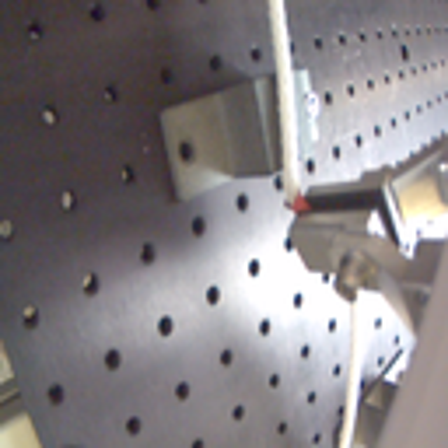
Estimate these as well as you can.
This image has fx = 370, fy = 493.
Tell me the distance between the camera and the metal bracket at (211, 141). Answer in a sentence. The depth is 15.6 cm.
